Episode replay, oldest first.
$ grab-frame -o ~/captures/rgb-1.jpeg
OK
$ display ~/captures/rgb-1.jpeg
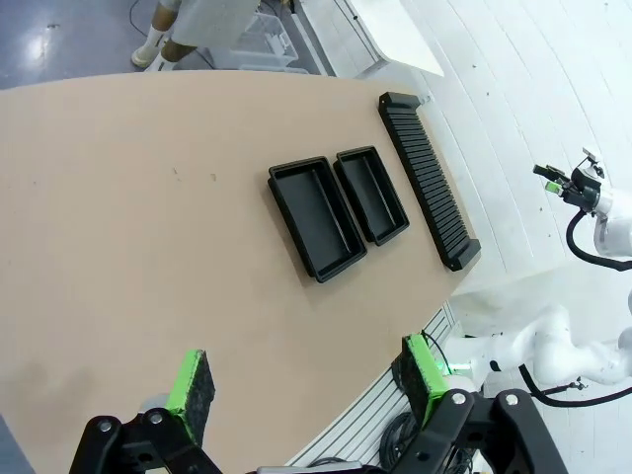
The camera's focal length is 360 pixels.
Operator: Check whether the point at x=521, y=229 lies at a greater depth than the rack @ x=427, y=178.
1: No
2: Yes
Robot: 2
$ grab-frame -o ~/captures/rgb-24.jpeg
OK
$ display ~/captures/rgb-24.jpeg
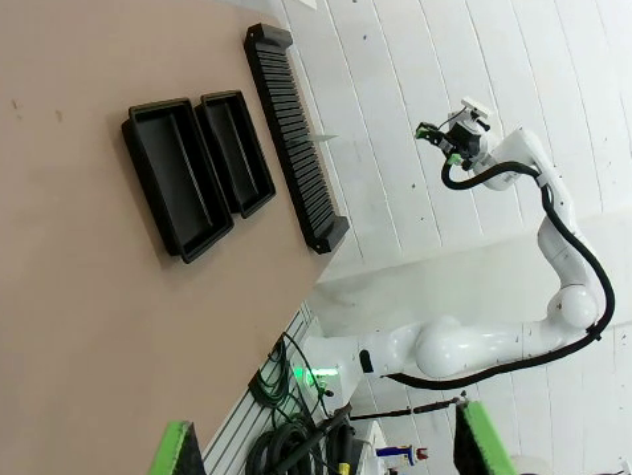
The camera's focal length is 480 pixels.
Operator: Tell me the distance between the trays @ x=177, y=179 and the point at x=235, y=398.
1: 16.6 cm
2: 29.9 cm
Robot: 2
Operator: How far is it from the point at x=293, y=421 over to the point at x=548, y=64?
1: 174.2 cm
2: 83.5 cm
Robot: 1
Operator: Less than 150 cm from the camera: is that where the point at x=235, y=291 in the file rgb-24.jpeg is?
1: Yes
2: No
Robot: 1
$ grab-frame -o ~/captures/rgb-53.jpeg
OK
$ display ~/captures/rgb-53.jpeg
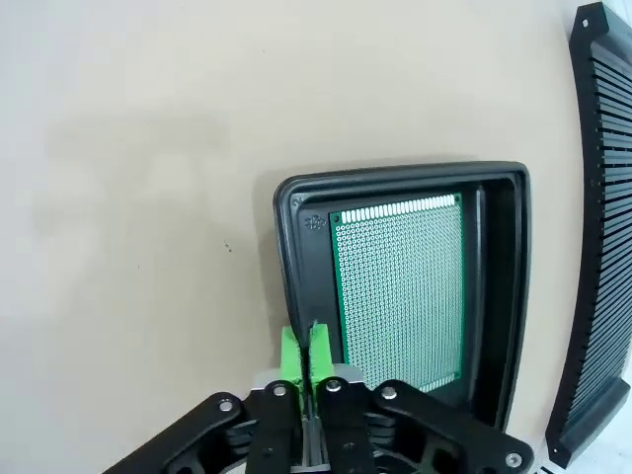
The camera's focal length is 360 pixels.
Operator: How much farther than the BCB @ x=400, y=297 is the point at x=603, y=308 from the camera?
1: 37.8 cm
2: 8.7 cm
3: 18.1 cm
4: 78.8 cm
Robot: 2
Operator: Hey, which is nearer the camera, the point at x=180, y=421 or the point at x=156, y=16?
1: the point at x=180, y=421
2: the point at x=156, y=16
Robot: 1
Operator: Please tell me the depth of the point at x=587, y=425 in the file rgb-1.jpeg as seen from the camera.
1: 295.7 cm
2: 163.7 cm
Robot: 2
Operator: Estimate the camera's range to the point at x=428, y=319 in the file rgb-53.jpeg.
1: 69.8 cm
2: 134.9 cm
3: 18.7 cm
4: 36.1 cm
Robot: 3
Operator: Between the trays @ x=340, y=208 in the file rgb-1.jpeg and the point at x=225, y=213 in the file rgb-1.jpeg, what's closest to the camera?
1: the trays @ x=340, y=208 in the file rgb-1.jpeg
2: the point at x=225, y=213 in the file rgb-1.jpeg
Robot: 2
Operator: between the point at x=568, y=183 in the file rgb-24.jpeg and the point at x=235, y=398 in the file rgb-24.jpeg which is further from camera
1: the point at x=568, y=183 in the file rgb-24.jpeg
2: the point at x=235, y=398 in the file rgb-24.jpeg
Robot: 1
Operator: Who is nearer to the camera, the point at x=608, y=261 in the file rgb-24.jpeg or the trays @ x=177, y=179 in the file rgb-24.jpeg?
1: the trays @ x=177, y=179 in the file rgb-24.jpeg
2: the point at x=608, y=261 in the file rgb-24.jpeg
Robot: 1
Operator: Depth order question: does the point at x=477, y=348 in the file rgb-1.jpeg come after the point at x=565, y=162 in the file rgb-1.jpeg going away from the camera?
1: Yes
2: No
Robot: 2
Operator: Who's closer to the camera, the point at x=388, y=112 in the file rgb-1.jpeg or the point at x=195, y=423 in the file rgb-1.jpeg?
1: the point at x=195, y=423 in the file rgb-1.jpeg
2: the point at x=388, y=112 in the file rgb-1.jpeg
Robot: 1
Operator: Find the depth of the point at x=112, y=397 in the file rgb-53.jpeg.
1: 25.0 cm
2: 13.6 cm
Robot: 2
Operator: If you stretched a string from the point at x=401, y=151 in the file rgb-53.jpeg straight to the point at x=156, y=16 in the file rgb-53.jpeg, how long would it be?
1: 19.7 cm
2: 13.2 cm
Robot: 2
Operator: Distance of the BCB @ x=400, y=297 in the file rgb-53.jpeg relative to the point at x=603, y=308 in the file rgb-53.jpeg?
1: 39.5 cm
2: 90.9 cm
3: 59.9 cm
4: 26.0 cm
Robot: 4
